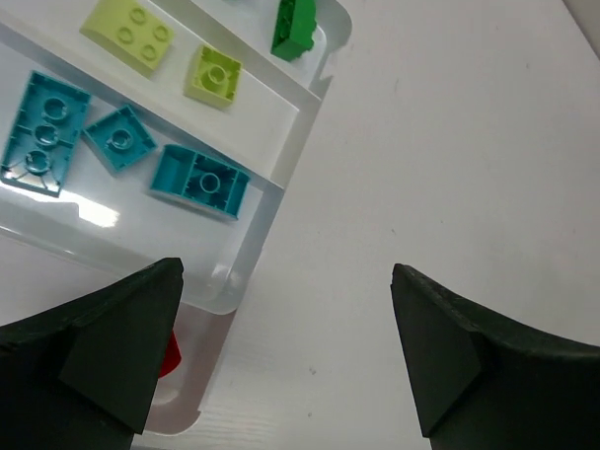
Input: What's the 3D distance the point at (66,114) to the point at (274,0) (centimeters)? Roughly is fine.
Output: 19cm
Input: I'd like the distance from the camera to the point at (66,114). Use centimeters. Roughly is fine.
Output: 22cm
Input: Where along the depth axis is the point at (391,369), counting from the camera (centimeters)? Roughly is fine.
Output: 41cm
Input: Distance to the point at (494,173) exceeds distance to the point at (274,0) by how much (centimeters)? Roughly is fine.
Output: 18cm
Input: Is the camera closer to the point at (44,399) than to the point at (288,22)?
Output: yes
